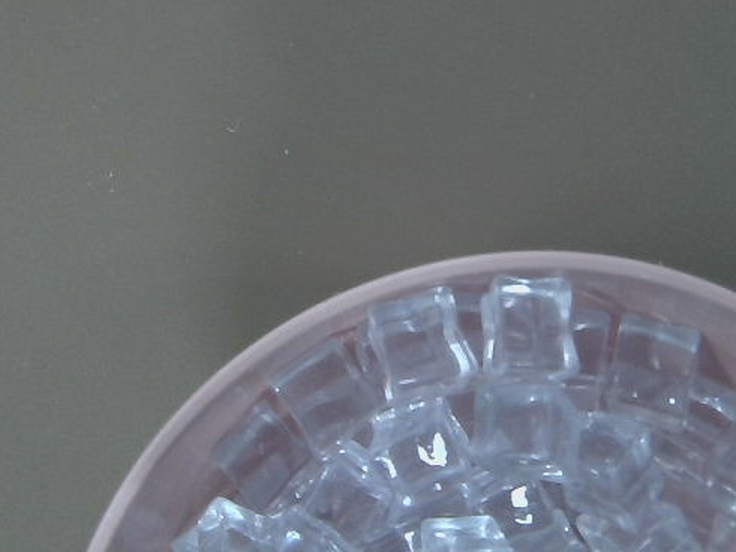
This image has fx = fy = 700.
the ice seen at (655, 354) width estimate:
21 millimeters.
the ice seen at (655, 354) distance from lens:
185 millimeters.
